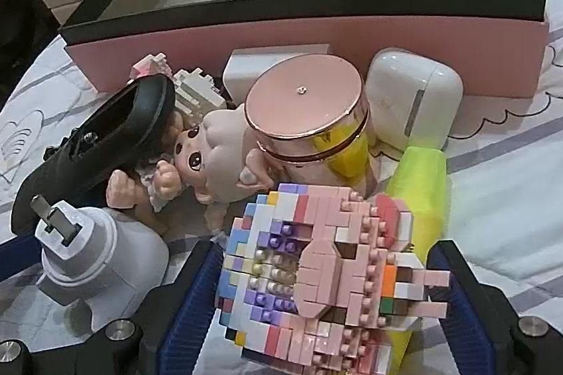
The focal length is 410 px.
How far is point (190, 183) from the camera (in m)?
0.16
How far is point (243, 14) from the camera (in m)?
0.18
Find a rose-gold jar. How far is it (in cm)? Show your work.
Location: (306, 109)
Endpoints: (256, 134), (367, 122)
Size in the image = √((367 - 256)² + (134 - 122)²) = 112 px
Physical size ≈ 4.0 cm
Depth = focal length × physical size / size in the image = 410 × 4.0 / 112 = 14.6 cm
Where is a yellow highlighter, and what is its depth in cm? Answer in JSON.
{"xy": [420, 178], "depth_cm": 15.6}
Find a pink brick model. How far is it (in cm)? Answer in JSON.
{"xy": [317, 273], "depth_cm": 9.5}
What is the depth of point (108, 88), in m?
0.26
